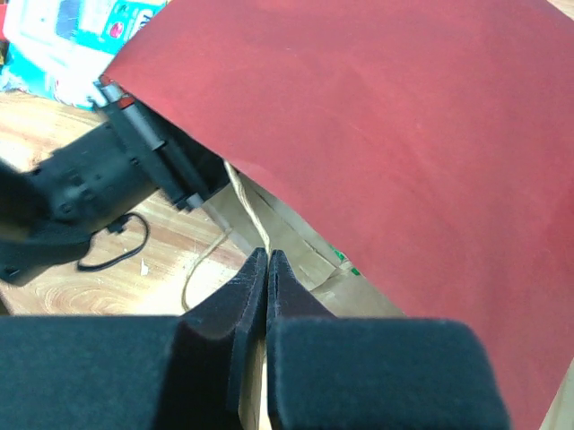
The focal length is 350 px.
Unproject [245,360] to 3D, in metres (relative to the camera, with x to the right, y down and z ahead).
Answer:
(-0.006, 0.023, 0.055)

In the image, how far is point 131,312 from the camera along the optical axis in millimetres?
349

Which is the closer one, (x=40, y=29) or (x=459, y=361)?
(x=459, y=361)

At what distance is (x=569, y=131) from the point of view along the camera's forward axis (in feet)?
0.648

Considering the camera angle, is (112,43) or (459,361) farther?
(112,43)

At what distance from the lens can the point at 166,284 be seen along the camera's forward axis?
35.0 centimetres

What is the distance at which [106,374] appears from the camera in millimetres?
30

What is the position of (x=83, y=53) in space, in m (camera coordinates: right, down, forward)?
(-0.209, -0.166, 0.359)

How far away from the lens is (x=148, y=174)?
0.221m

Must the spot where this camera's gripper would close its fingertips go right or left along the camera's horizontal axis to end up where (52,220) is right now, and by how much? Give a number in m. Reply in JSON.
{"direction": "left", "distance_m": 0.130}

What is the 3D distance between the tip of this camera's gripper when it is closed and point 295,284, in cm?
4.7

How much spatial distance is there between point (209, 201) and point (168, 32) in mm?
180

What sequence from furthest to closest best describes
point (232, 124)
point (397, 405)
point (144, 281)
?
point (144, 281), point (232, 124), point (397, 405)

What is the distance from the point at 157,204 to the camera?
362 millimetres

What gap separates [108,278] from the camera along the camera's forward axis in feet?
1.159

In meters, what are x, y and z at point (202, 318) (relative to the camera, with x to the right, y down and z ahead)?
(-0.018, 0.023, 0.077)

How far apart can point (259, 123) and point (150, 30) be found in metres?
0.103

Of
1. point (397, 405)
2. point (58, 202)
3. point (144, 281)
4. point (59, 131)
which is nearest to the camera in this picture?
point (397, 405)

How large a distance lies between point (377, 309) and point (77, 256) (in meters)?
0.258

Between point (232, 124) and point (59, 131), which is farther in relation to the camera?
point (59, 131)

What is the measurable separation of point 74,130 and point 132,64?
0.743 ft

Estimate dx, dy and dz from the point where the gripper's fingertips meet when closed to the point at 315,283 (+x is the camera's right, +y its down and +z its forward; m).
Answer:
(0.037, 0.050, 0.193)

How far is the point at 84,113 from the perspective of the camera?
38.0cm

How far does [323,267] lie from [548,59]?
233 mm

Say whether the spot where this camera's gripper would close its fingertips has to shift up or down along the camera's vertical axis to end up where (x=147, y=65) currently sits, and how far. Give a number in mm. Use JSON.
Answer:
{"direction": "up", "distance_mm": 104}

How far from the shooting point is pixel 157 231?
35.8cm

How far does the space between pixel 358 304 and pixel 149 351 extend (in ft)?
1.072
